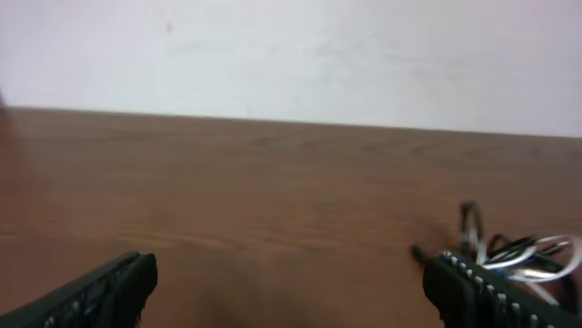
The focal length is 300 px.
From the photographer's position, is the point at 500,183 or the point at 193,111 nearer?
the point at 500,183

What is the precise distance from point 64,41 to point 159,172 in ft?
1.151

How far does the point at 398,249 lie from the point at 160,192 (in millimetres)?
307

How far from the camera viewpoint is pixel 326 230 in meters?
0.350

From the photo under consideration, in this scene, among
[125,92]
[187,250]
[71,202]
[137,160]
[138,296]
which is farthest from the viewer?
[125,92]

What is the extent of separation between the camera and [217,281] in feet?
0.921

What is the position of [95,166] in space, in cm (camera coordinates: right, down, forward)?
(-29.3, 0.3, 43.3)

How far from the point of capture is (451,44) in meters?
0.554

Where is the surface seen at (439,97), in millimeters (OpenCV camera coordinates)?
(300, -136, 604)

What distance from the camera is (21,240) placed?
0.305m

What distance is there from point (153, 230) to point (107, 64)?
40.6 centimetres

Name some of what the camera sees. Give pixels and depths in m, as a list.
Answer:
- white wall (300, 55): 0.559 m

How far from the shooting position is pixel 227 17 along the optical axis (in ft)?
1.729

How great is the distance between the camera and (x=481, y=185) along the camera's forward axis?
461mm

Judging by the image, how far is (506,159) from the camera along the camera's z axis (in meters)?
0.545

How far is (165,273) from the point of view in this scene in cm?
28.4

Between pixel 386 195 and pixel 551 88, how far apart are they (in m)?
0.478

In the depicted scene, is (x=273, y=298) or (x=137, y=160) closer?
(x=273, y=298)
